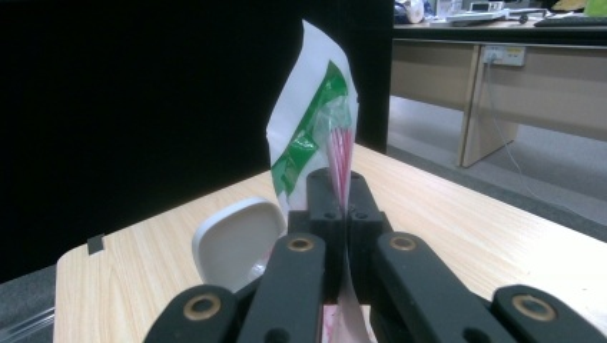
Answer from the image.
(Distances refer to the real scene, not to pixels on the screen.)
The vector from point column 175, row 23 to point column 590, row 199 has a length of 78 inches.
Of point column 518, row 262 and point column 500, row 42, the lower depth value goes to point column 518, row 262.
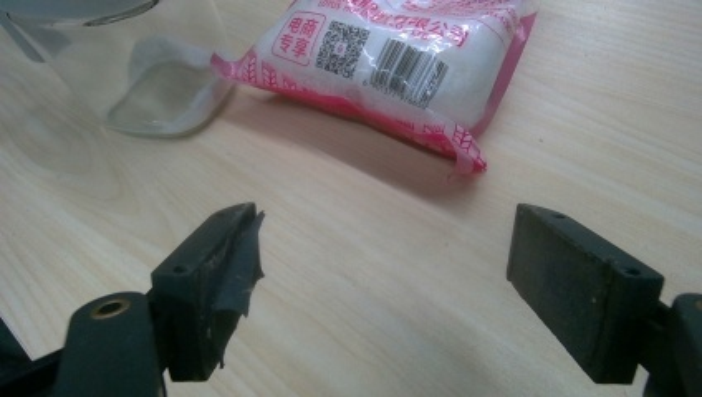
The vector from point column 230, row 139 to point column 120, row 237 has a length of 3 inches.
Of point column 120, row 237 and point column 694, row 255, the lower depth value goes to point column 694, row 255.
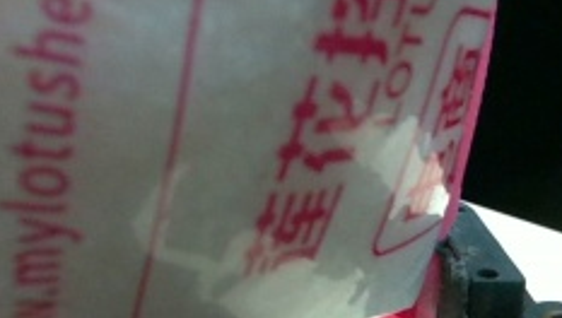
The vector from point column 285, row 10 to point column 290, row 225 has a length of 1 inch.
Of point column 452, row 290 and point column 285, row 10, the lower depth value goes to point column 285, row 10.
